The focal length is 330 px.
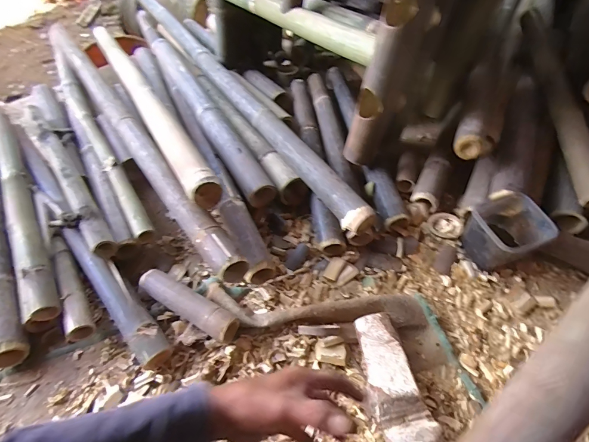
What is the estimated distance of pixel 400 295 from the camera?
0.627 meters

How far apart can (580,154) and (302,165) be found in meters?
0.579

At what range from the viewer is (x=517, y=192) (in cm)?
64.4

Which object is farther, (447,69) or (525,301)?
(447,69)

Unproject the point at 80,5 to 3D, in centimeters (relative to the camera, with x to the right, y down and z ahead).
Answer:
(-130.7, -131.6, 207.7)

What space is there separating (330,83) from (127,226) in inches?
28.82

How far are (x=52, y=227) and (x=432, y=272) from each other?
83.1cm

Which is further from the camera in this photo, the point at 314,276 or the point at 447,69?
the point at 447,69

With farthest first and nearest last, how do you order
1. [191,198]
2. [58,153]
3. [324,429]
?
[58,153]
[191,198]
[324,429]

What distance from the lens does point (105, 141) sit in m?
0.933

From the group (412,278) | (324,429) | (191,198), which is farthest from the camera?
(412,278)

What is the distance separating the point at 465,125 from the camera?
0.711 meters

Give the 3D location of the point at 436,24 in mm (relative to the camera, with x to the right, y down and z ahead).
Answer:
(293, -402, 687)

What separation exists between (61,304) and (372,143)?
2.356 ft

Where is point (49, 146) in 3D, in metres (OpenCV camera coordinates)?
(-0.631, -0.192, 0.871)

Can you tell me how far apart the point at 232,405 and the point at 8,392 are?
1.776 feet

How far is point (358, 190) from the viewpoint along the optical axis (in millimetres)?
788

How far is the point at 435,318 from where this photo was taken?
61.2cm

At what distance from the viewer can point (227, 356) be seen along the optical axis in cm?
60.3

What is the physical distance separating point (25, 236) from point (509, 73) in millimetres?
1277

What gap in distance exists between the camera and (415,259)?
0.702 metres

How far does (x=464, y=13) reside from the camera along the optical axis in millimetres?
781

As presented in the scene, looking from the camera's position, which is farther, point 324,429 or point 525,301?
point 525,301
